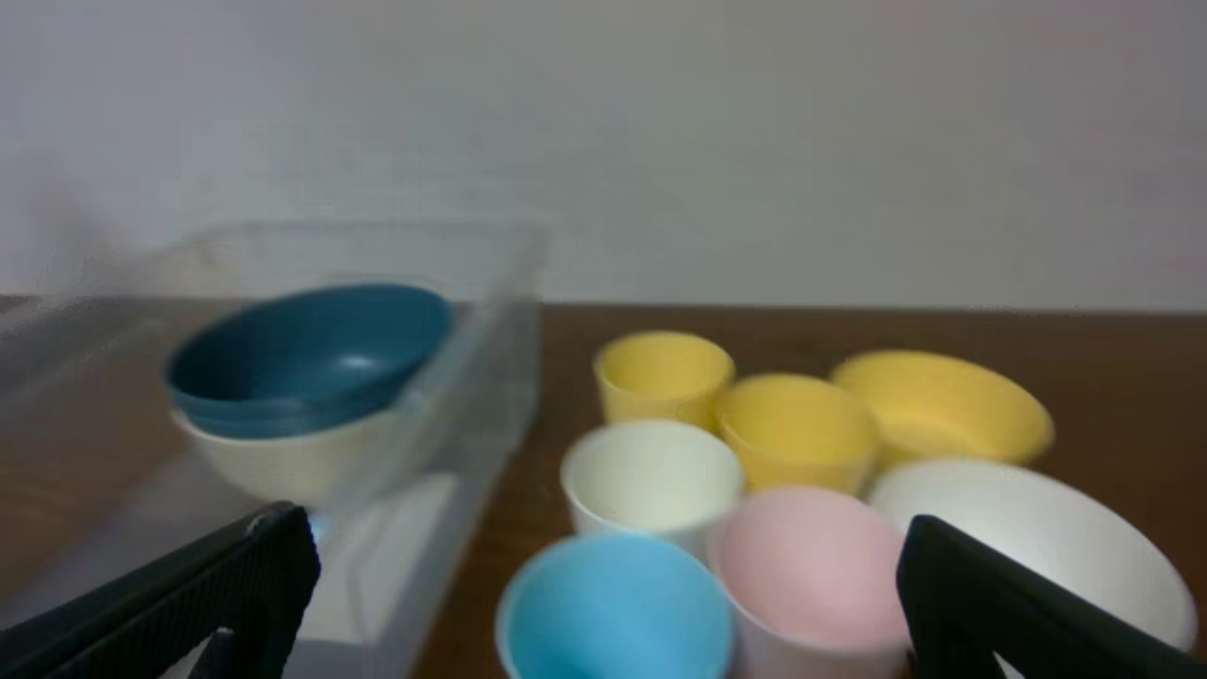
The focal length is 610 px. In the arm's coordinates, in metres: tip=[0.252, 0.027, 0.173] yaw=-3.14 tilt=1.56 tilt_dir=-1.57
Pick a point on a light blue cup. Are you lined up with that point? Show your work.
Light blue cup: pixel (613, 606)
Where the gripper would land if lowered straight down: below the image
Offset right in the image: about -0.008 m
Offset up in the image: about 0.106 m
Image right, in the arm's axes = (cos(yaw), sin(yaw)) = (cos(-3.14), sin(-3.14)) = (-1.000, -0.002)
Image up, in the arm's axes = (-sin(yaw), cos(yaw)) = (0.002, -1.000)
Move = offset right * image right + offset up * image up = -0.008 * (-1.000, -0.002) + 0.106 * (0.002, -1.000) = (0.008, -0.106) m
Goal = tip + move = (0.252, 0.027) + (0.008, -0.106) = (0.260, -0.079) m
Distance to move = sqrt(0.008^2 + (-0.106)^2) = 0.106 m
Lined up (within 0.02 m)? 0.106 >= 0.02, so no
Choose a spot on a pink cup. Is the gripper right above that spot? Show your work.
Pink cup: pixel (802, 549)
Where the gripper would land if lowered straight down: below the image
Offset right in the image: about 0.073 m
Offset up in the image: about 0.125 m
Image right, in the arm's axes = (cos(yaw), sin(yaw)) = (cos(-3.14), sin(-3.14)) = (-1.000, -0.002)
Image up, in the arm's axes = (-sin(yaw), cos(yaw)) = (0.002, -1.000)
Move = offset right * image right + offset up * image up = 0.073 * (-1.000, -0.002) + 0.125 * (0.002, -1.000) = (-0.073, -0.125) m
Goal = tip + move = (0.252, 0.027) + (-0.073, -0.125) = (0.179, -0.098) m
Distance to move = sqrt((-0.073)^2 + (-0.125)^2) = 0.145 m
Lined up (within 0.02 m)? 0.145 >= 0.02, so no
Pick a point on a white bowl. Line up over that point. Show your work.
White bowl: pixel (1038, 519)
Where the gripper would land if lowered straight down: below the image
Offset right in the image: about 0.206 m
Offset up in the image: about 0.169 m
Image right, in the arm's axes = (cos(yaw), sin(yaw)) = (cos(-3.14), sin(-3.14)) = (-1.000, -0.002)
Image up, in the arm's axes = (-sin(yaw), cos(yaw)) = (0.002, -1.000)
Move = offset right * image right + offset up * image up = 0.206 * (-1.000, -0.002) + 0.169 * (0.002, -1.000) = (-0.206, -0.169) m
Goal = tip + move = (0.252, 0.027) + (-0.206, -0.169) = (0.046, -0.142) m
Distance to move = sqrt((-0.206)^2 + (-0.169)^2) = 0.266 m
Lined up already (within 0.02 m)? 0.266 >= 0.02, so no
